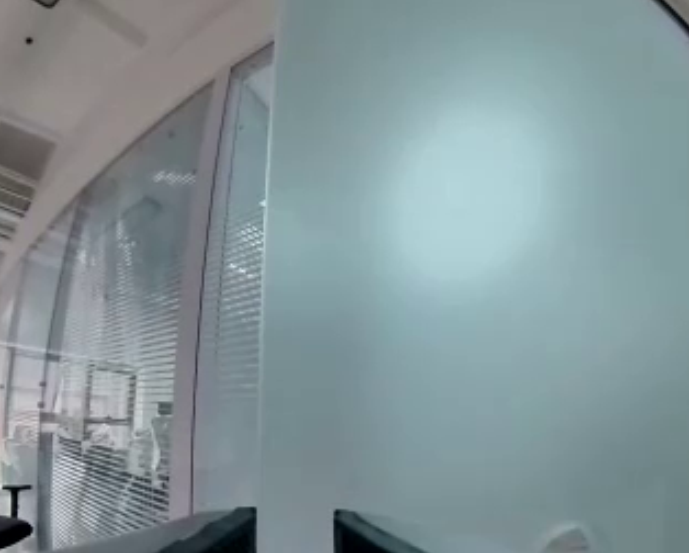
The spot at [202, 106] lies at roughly 1.2 m from the camera.
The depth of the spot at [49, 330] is 1.3 m.
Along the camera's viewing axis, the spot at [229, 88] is 1.2 m out.
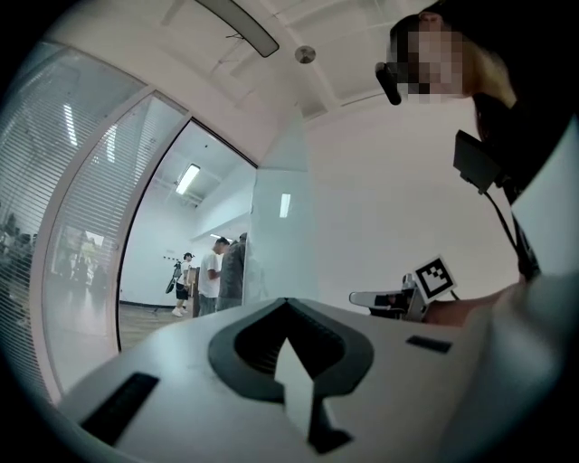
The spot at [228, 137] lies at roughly 1.2 m from the camera.
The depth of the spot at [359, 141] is 1.3 m.
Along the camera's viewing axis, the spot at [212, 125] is 1.0 m out.
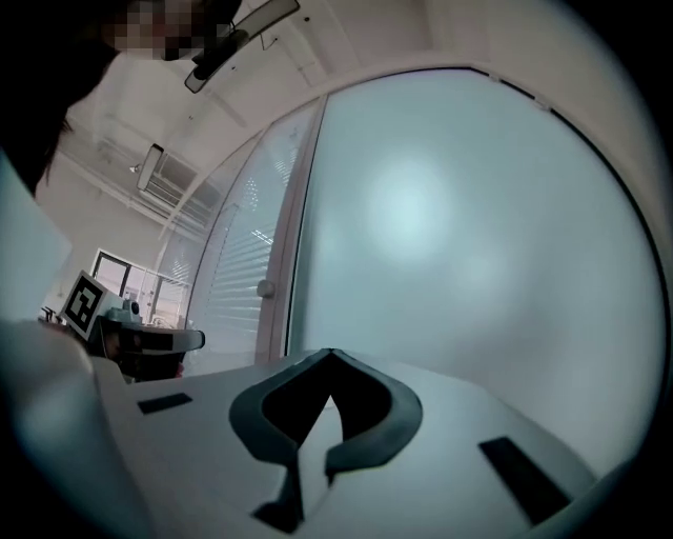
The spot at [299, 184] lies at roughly 0.3 m from the camera.
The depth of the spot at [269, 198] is 0.4 m.
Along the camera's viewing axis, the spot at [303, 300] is 0.3 m out.
